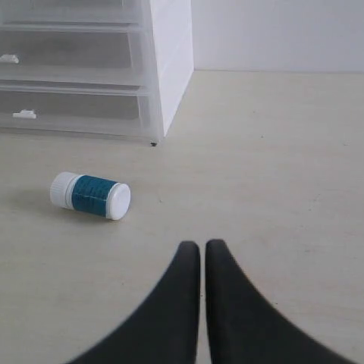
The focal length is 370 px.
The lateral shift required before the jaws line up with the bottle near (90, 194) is 10.6 cm to the left.
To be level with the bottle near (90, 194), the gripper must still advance 22.8 cm.
